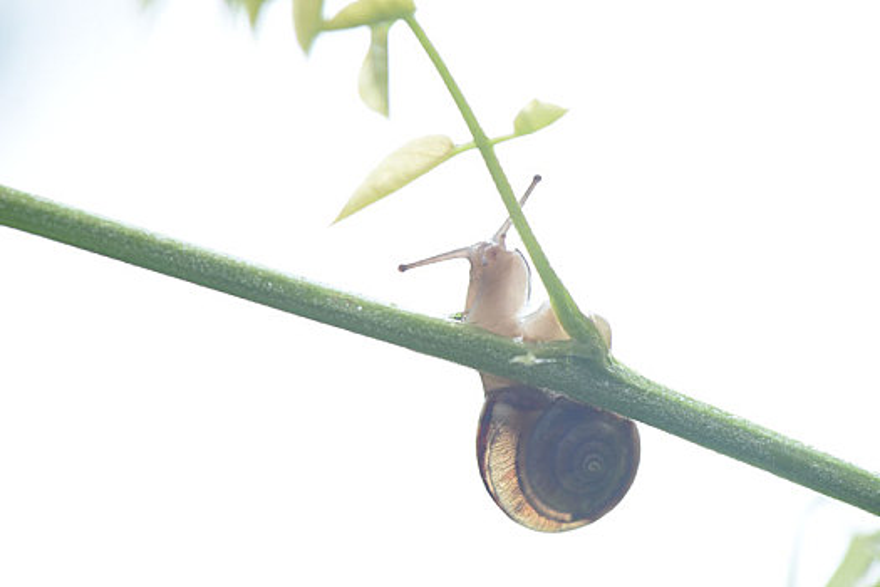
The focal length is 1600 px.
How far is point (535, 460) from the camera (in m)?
0.189
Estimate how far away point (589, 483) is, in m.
0.189
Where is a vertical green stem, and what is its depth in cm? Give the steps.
Pixel: (512, 203)
Opposite edges: (411, 15), (599, 348)
Size in the image = √((599 − 411)² + (348 − 15)²) = 382 px
Actual size ≈ 3.8 cm
Depth = focal length × actual size / size in the image = 1600 × 3.8 / 382 = 15.9 cm
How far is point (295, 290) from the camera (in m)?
0.152
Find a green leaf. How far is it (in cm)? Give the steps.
Pixel: (399, 170)
Opposite edges: (334, 220), (448, 138)
Size in the image = √((448 − 334)² + (220 − 138)²) = 140 px
Actual size ≈ 1.4 cm
Depth = focal length × actual size / size in the image = 1600 × 1.4 / 140 = 16.0 cm
